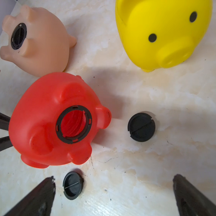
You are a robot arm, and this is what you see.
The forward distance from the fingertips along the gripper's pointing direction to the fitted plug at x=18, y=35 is 0.187 meters.
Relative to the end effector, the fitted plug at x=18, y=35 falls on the left.
